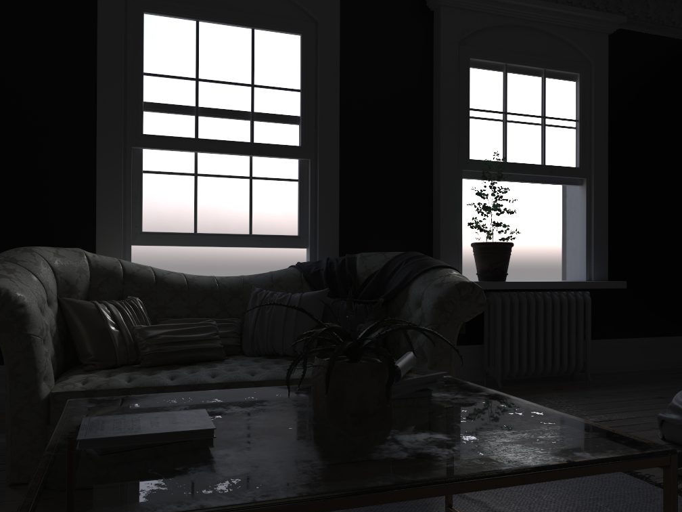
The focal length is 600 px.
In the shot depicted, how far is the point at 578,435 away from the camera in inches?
61.6

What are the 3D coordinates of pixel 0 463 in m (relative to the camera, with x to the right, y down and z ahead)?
(-1.75, 1.07, 3.06)

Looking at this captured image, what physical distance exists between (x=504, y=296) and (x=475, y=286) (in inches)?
70.0

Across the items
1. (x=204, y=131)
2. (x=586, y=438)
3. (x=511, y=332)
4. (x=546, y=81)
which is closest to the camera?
(x=586, y=438)

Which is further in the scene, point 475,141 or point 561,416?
point 475,141

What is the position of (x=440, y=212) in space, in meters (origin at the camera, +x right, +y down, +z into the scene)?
(0.87, -0.38, 5.23)

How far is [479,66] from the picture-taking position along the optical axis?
17.9 ft

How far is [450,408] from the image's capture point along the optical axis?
1.88 m

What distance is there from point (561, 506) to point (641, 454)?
49.9 inches

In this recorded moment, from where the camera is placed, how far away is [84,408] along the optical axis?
1.85 metres

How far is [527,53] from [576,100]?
26.9 inches

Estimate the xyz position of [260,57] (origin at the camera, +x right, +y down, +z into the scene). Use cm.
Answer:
(-64, -157, 478)

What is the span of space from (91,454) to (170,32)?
388 cm

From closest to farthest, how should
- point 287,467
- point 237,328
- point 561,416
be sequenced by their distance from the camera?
point 287,467 < point 561,416 < point 237,328

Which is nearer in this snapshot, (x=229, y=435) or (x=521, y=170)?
(x=229, y=435)

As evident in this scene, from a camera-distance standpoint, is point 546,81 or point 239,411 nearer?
point 239,411

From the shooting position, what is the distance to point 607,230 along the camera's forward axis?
5840 mm

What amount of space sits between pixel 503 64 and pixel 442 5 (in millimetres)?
790

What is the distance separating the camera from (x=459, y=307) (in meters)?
3.52

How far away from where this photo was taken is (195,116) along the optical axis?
460 cm

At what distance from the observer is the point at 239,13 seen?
4.71m

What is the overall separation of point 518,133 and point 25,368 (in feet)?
14.8

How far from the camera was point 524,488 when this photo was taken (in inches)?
107
